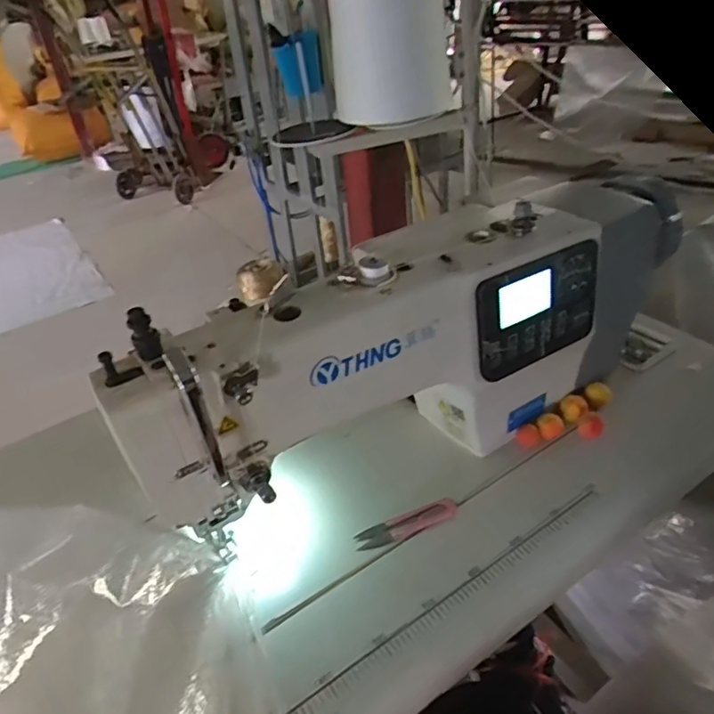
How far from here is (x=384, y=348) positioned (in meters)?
0.45

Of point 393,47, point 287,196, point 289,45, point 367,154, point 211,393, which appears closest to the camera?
point 211,393

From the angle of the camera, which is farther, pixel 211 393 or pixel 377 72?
pixel 377 72

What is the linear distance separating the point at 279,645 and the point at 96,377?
0.25m

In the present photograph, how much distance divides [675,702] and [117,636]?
0.62 meters

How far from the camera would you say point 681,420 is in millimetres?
668

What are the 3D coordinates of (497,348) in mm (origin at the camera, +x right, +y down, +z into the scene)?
(125, -8, 500)

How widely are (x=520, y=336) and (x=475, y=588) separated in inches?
8.83

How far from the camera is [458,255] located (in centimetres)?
48.9

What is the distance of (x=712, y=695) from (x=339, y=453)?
0.51 meters

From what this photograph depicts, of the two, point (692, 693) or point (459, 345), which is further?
point (692, 693)

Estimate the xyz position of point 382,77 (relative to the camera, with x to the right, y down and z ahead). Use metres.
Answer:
(0.033, -0.360, 0.723)

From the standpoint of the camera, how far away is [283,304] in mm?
460

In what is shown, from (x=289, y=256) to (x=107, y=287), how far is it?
88.4 centimetres

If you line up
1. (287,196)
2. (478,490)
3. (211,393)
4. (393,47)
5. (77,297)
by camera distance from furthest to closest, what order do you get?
(77,297), (287,196), (393,47), (478,490), (211,393)

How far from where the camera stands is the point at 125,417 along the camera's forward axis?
37.0cm

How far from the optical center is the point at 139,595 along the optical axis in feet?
1.46

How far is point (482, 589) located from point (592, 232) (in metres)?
0.33

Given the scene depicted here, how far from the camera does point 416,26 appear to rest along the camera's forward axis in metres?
0.70

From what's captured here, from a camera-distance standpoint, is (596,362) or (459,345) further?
(596,362)

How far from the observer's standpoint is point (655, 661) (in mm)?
673

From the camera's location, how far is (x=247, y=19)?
5.701 feet

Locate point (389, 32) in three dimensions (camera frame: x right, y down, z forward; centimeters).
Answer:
(4.1, -40.6, 70.0)
